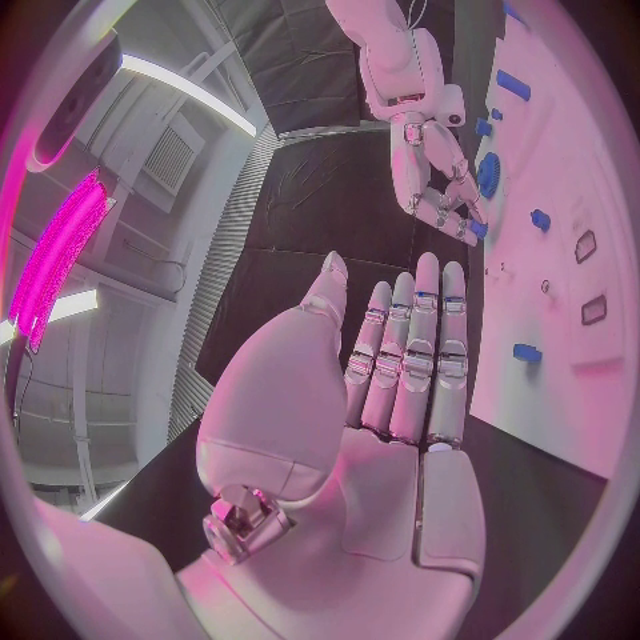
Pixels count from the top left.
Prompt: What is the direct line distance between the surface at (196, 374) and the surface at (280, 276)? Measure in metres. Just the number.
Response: 0.92

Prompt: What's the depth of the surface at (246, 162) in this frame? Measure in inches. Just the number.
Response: 56

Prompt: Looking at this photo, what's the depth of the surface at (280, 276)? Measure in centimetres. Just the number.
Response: 96

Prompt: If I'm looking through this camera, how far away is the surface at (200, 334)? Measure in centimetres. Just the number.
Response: 121

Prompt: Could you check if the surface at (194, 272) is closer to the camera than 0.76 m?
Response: no

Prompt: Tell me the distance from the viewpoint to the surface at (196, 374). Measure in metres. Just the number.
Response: 1.16

